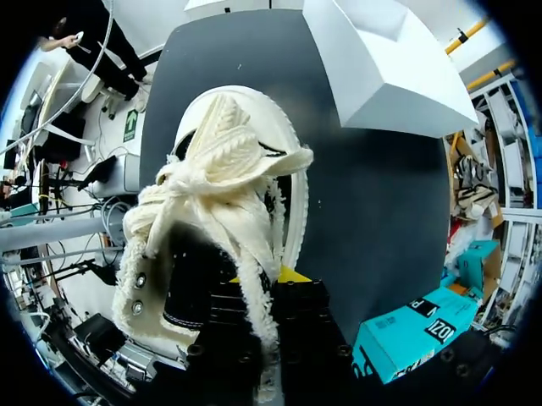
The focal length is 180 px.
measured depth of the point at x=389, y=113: 19.9 centimeters
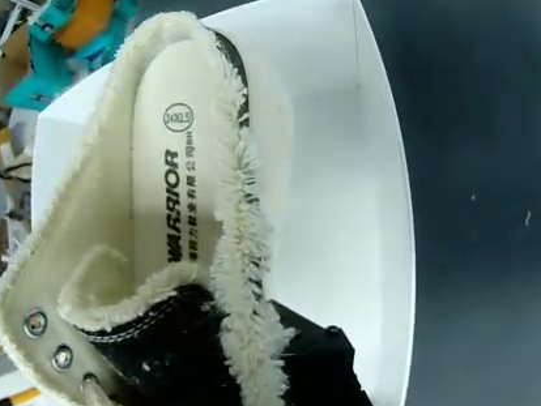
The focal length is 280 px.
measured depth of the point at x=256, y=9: 12.6 centimeters
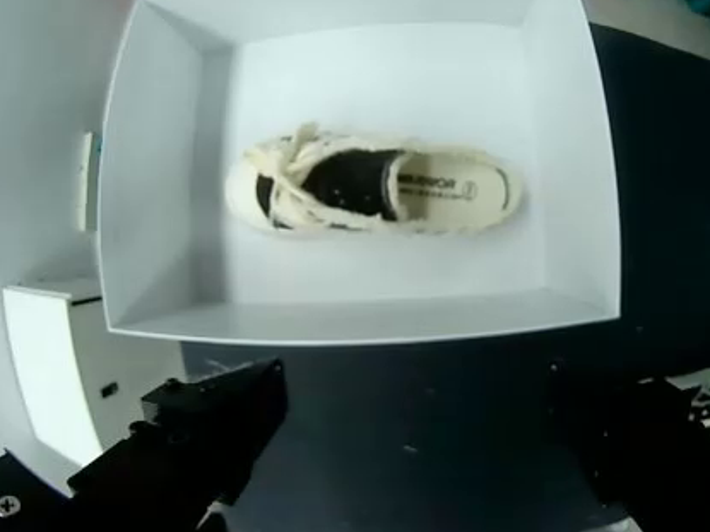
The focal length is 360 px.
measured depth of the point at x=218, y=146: 36.4 centimeters
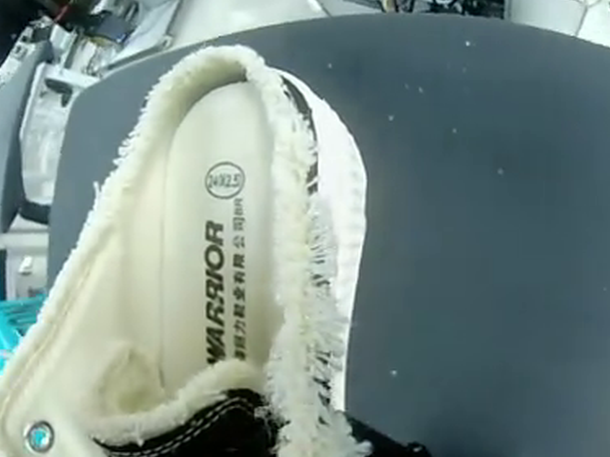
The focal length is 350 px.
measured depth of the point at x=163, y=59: 41.3 centimeters
